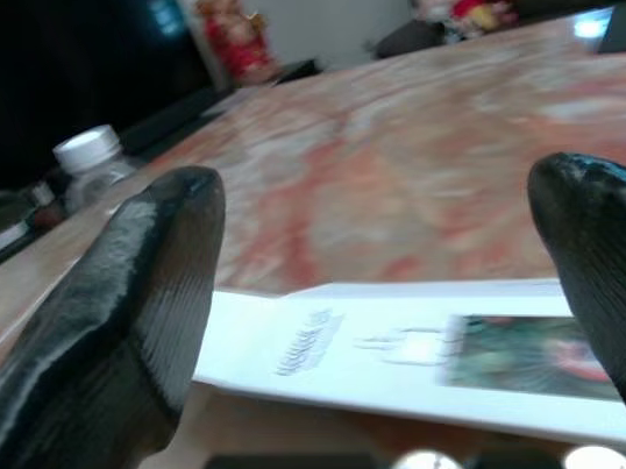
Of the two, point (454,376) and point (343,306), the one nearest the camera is point (454,376).
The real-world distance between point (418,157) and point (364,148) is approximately 3 in.
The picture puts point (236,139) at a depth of 29 in.
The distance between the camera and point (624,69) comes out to 18 in.
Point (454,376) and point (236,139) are 24 in apart.
